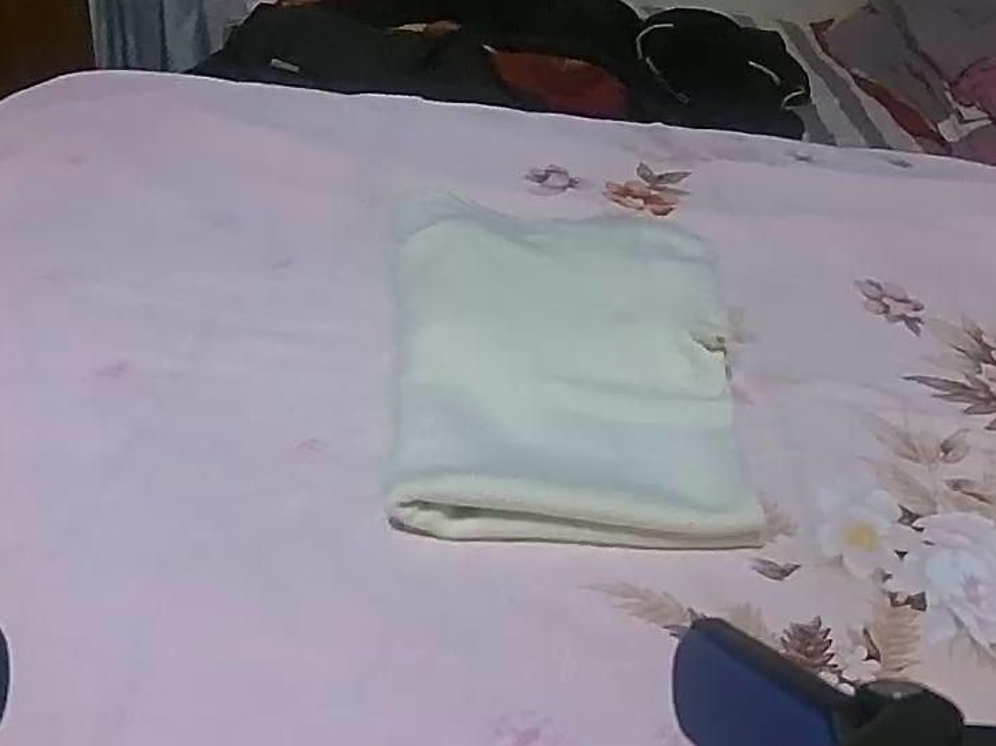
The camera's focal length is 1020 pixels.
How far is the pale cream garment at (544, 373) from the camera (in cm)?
53.4
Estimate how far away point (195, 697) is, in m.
0.379
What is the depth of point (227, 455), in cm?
50.2
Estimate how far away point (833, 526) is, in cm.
45.4
